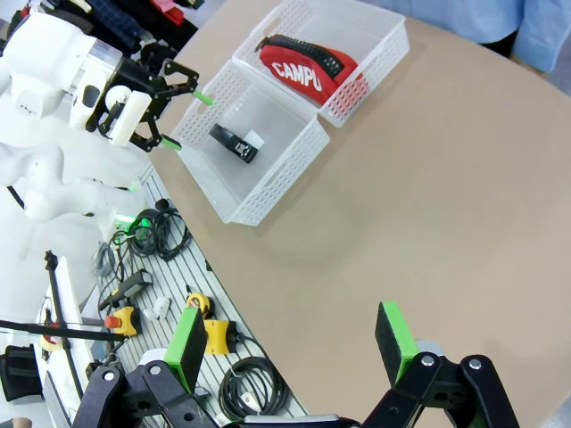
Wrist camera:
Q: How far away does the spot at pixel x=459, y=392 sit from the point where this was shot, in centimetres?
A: 8.4 centimetres
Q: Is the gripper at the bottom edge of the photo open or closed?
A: Open
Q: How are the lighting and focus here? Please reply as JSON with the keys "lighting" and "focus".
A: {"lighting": "bright and even", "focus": "slightly soft"}
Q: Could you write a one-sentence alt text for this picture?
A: A robot workspace seen from above, with two white plastic baskets on a tan table holding a red pouch and a small black item.
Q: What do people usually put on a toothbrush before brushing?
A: Toothpaste
